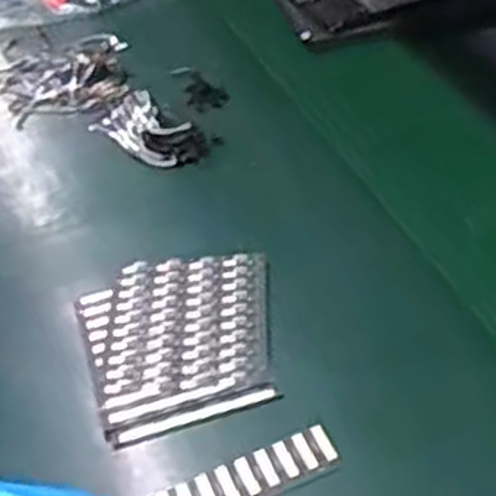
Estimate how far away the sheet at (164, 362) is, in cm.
54.8
